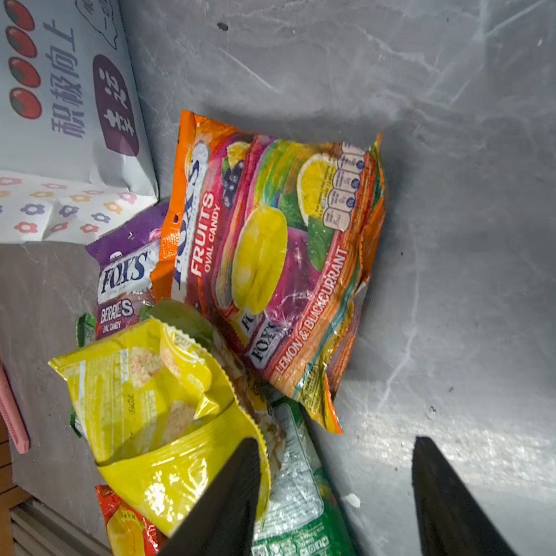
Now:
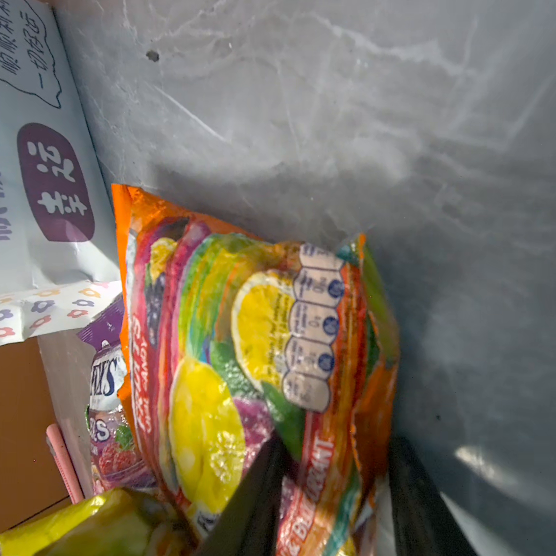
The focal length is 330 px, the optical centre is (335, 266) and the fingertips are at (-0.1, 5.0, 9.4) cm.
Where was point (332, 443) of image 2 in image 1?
[346, 252]
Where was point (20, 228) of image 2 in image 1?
[90, 132]
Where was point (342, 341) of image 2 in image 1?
[360, 191]
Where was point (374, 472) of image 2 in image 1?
[366, 272]
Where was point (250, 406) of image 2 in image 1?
[295, 236]
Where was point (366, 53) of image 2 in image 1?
[385, 52]
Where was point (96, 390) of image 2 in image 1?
[120, 280]
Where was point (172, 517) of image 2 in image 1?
[219, 328]
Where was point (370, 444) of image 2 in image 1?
[366, 255]
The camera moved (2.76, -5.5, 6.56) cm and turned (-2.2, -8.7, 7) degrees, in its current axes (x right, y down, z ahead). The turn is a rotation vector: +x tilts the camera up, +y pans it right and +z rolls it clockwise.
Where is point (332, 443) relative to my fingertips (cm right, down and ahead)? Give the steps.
Match in image 1: (346, 252)
Lens distortion: small
Without the rotation = (346, 252) rotated by (2.2, 8.7, -7) degrees = (394, 235)
Parallax in y = 235 - 443 = -208 px
Pixels from centre = 235 - 266 = -31 px
Depth = (focal length · move down - pixels from centre · move ahead) / parallax = (330 · (-5.5) - (-31) · 6.56) / (-208) = (-1815 - (-203.36)) / (-208) = -1611.64 / (-208) = 7.7 cm
Right of the camera ≈ -0.1 cm
Down from the camera ≈ 3.9 cm
From the fingertips = (right, down, depth) - fingertips = (-0.1, 3.9, 7.7) - (-0.1, 5.0, 9.4) = (0.0, -1.1, -1.7) cm
Would the fingertips close on that exact spot? maybe
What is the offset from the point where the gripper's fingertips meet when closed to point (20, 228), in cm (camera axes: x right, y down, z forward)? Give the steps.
Match in image 1: (90, 132)
Lens distortion: small
Without the rotation = (90, 132) rotated by (2.2, 8.7, -7) degrees = (144, 156)
Parallax in x = 144 - 20 = 124 px
Pixels from centre = 144 - 335 = -191 px
Depth = (focal length · move right - pixels from centre · move ahead) / parallax = (330 · 2.76 - (-191) · 6.56) / 124 = (910.8 - (-1252.96)) / 124 = 2163.76 / 124 = 17.4 cm
Right of the camera = (x - centre x) · depth / focal length = (20 - 335) · 17.4 / 330 = -16.6 cm
Down from the camera = (y - centre y) · depth / focal length = (228 - 266) · 17.4 / 330 = -2.0 cm
From the fingertips = (right, down, depth) - fingertips = (-16.6, -2.0, 17.4) - (-0.1, 5.0, 9.4) = (-16.5, -7.0, 8.0) cm
Would the fingertips close on that exact spot? no
